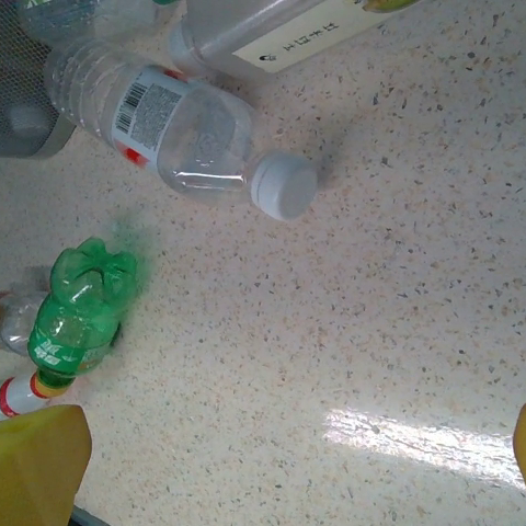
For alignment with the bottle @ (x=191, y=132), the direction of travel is left.
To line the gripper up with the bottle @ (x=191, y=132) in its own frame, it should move 54 mm left and 38 mm up.
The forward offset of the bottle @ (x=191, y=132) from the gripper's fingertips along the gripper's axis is 155 mm.
